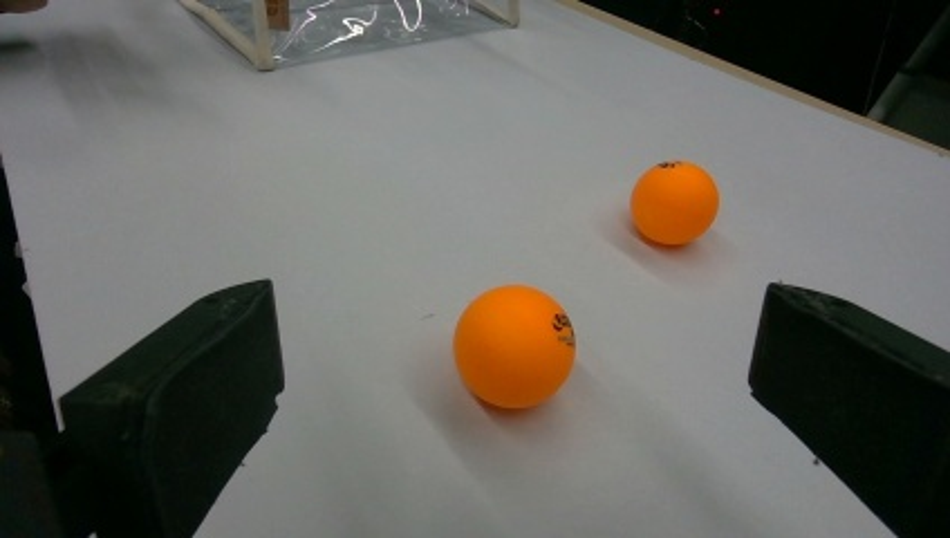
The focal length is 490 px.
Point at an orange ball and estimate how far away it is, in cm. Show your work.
Location: (511, 344)
Endpoints: (453, 346), (574, 346)
Apparent span = 574 - 453 = 121 px
Physical span ~ 3.8 cm
Depth = focal length * physical span / apparent span = 490 * 3.8 / 121 = 15.4 cm
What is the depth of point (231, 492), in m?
0.141
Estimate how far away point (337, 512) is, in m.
0.141
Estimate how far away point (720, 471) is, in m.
0.161
